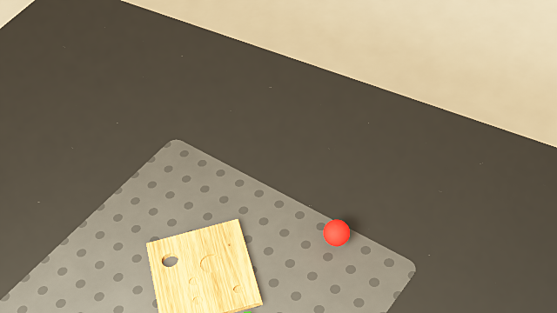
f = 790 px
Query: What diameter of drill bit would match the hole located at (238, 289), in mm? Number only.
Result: 14
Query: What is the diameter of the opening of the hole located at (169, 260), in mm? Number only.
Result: 26
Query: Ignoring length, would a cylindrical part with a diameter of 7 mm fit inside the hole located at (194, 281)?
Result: yes
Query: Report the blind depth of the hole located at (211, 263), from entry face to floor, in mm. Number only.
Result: 5
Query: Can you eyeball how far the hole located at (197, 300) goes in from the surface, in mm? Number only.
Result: 3
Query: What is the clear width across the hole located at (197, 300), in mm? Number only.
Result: 15
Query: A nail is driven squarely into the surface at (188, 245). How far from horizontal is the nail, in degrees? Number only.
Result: 90
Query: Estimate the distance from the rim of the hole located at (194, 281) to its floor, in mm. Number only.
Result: 3
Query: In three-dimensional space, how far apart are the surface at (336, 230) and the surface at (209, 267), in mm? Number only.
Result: 197
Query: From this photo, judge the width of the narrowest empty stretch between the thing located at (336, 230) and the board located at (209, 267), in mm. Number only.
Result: 115
